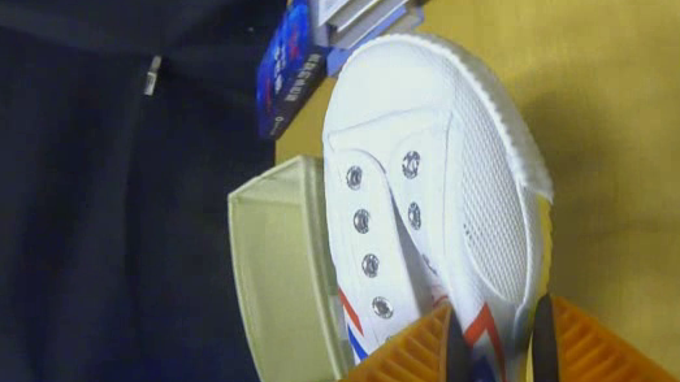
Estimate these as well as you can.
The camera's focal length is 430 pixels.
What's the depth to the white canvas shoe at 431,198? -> 13.3 centimeters
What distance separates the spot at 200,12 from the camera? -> 103.9 centimeters
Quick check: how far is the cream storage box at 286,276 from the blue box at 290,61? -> 36.0 centimeters
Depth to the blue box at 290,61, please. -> 63.5 centimeters
